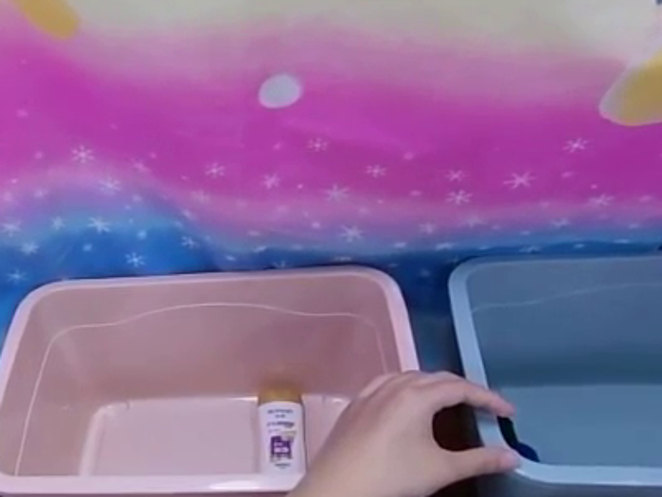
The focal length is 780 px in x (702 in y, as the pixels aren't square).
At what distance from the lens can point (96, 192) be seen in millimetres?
604

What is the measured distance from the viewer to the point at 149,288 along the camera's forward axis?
644 millimetres

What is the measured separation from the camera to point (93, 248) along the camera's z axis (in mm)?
634

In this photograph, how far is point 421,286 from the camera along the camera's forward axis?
0.701 m

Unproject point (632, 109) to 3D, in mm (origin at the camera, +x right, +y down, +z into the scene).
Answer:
(171, -89, 497)

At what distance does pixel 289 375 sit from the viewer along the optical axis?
0.750 meters

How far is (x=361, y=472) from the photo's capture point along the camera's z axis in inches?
18.14

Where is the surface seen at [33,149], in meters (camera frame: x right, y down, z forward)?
(-0.224, -0.085, 0.563)

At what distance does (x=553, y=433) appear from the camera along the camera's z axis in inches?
31.00

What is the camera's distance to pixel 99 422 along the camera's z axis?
718 millimetres

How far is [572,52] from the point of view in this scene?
465mm

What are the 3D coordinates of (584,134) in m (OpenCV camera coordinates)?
(0.152, -0.077, 0.520)
